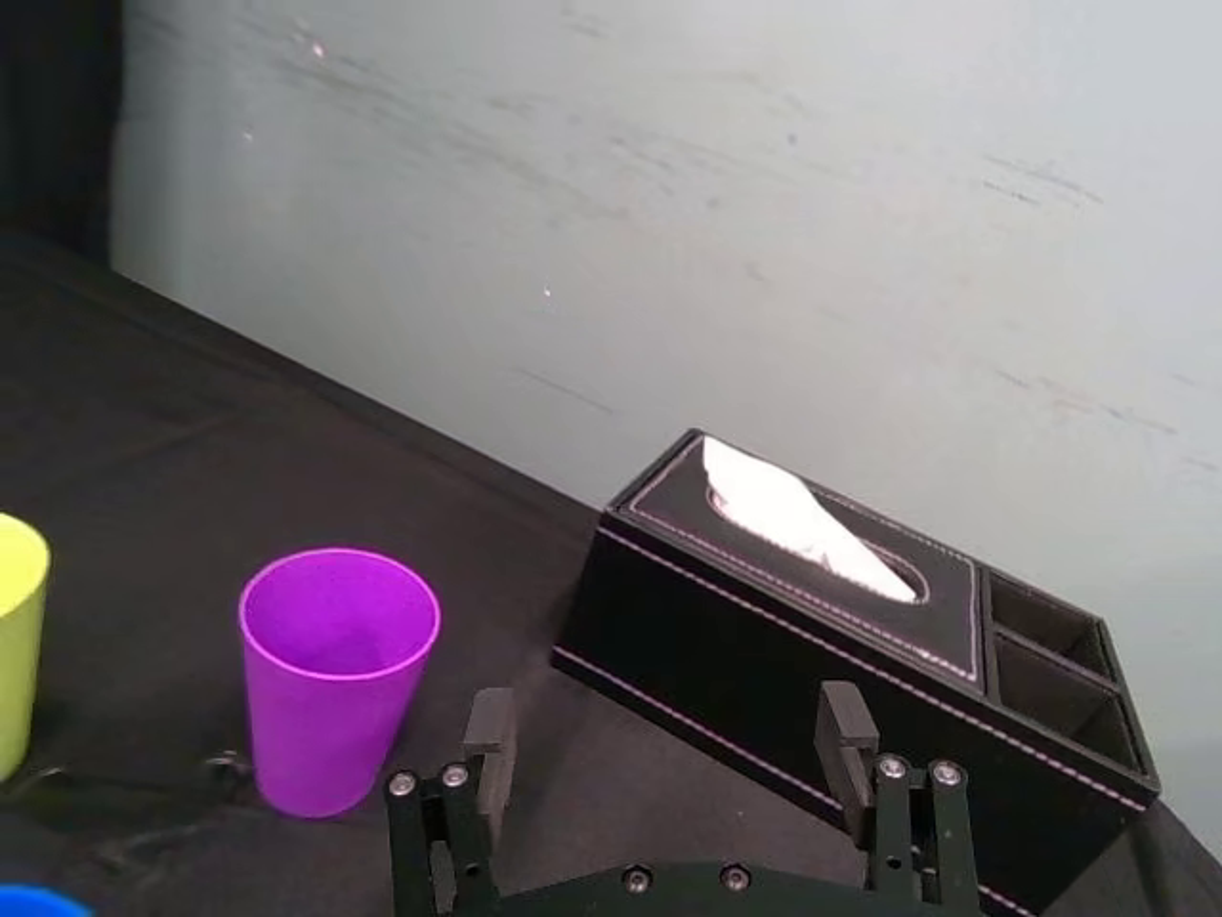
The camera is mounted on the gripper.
(1) How far should the jaws open to grab the purple cup seen at [338, 679]?
Solution: That'd be about 55 millimeters.
(2) What's the distance from my viewpoint to the yellow-green cup seen at [14, 639]?
Solution: About 219 millimeters.
(3) wondering how long the purple cup seen at [338, 679] is
Solution: I'd say 93 millimeters.
